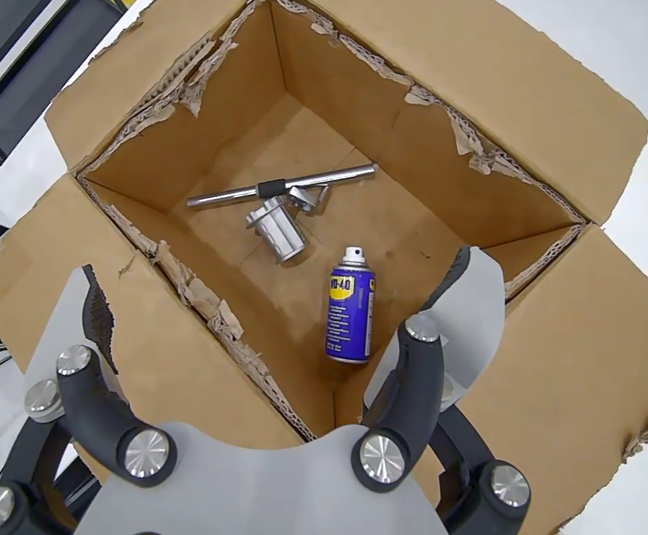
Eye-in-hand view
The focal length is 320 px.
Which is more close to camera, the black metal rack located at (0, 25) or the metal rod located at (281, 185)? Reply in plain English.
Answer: That would be the metal rod.
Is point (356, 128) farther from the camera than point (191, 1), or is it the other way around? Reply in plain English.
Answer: That's point (356, 128).
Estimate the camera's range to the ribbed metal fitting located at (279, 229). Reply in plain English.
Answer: Maybe 339 mm.
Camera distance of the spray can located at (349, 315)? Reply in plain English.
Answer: I'd say 326 mm.
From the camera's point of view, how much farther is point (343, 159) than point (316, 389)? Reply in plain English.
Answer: The gap is 67 mm.
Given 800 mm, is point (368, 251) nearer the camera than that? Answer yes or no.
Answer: Yes.
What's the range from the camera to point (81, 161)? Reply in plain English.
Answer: Maybe 226 mm.
